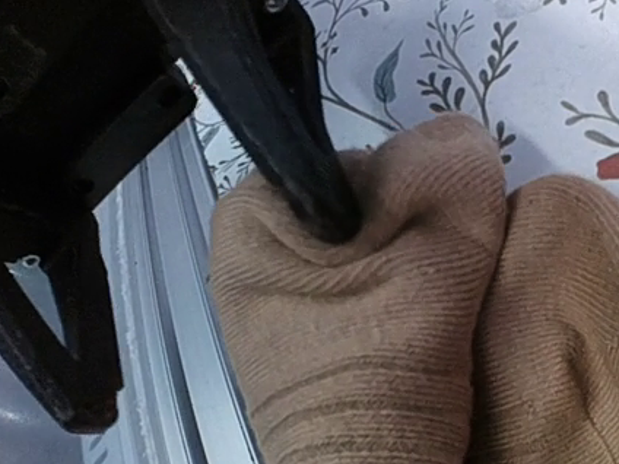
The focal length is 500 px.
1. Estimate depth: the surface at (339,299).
3.2 inches.
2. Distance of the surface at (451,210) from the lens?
3.4 inches.
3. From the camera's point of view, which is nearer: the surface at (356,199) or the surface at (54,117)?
The surface at (356,199).
